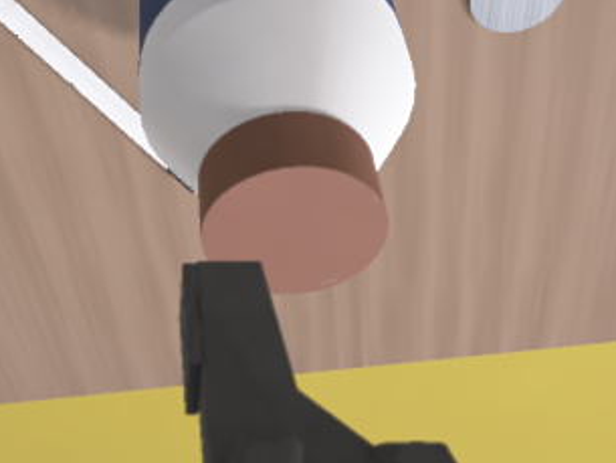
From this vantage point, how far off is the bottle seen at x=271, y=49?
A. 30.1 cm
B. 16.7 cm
B
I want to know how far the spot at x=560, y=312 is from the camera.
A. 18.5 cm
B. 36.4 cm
B
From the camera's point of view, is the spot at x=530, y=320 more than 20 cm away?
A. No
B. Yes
B
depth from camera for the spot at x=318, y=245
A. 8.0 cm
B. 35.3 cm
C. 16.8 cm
C
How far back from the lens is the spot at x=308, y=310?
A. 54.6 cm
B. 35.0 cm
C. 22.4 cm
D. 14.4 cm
B
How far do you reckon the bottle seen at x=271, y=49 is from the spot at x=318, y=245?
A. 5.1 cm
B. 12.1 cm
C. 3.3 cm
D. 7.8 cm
C
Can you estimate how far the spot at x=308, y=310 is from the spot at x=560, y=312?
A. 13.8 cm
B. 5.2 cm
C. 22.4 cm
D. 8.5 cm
D
